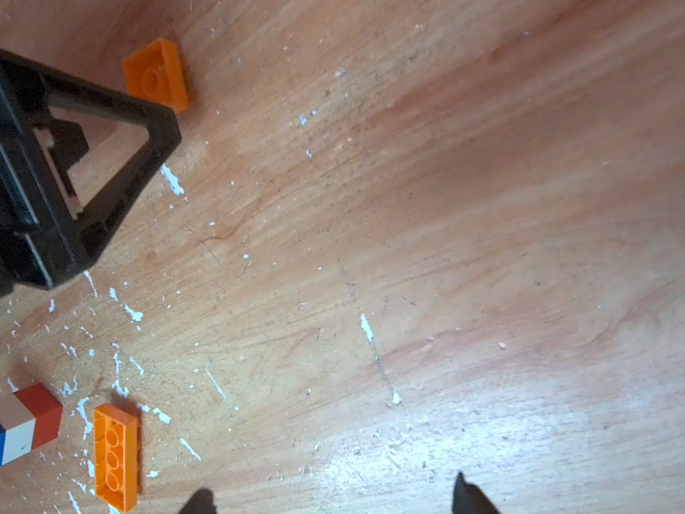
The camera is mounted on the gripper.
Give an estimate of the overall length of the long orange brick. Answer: 6.9 centimetres
